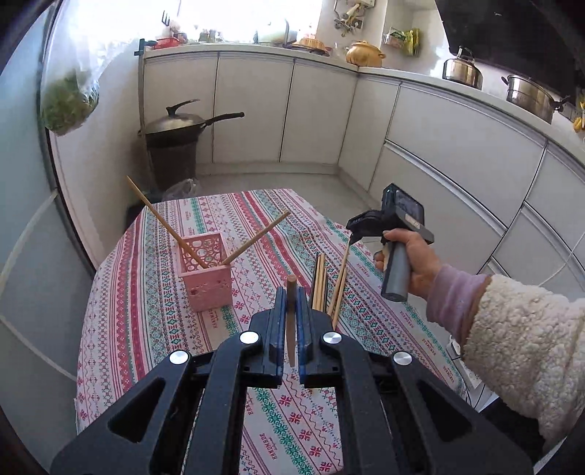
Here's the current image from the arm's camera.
the spot at (398, 264) range from camera - 277 millimeters
distant one of the spot at (387, 249), the spot at (295, 179) - the spot at (295, 179)
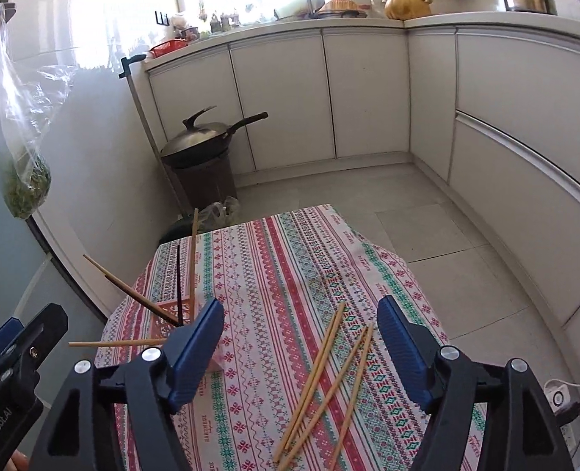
the spot at (443, 384) range from camera - 60 millimeters
distant one of the spot at (259, 443), the spot at (344, 280) - the spot at (344, 280)
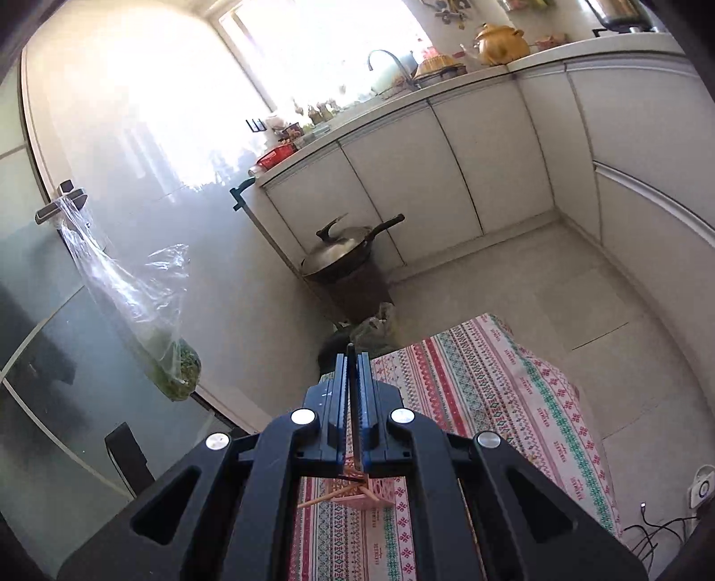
the spot at (314, 354) range from camera - 1104 millimeters
distant one of the spot at (160, 153), the spot at (338, 332) - the spot at (338, 332)
